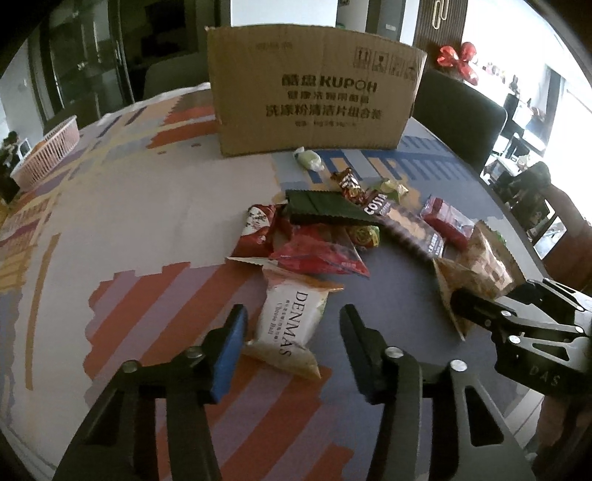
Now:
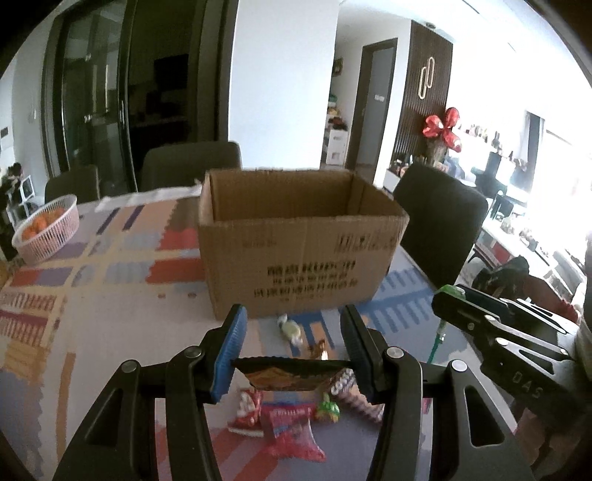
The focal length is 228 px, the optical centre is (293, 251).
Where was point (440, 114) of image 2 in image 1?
[456, 47]
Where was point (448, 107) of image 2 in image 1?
[464, 42]
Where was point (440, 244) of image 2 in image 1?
[459, 145]
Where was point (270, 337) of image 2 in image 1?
[285, 165]
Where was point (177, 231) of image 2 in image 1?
[182, 111]
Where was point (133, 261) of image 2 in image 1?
[135, 139]
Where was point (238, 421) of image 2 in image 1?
[243, 242]
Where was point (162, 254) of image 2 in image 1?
[165, 127]
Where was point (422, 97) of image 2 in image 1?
[436, 27]
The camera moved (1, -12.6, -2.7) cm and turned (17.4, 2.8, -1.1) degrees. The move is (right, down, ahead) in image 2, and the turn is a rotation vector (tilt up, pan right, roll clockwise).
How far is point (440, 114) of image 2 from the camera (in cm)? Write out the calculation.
Same point in image 1: (456, 47)
Lens distortion: too large to triangulate
Depth by eye ≈ 193.9 cm
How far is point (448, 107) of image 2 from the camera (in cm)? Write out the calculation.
Same point in image 1: (464, 42)
Lens distortion: too large to triangulate
Depth by eye ≈ 187.4 cm
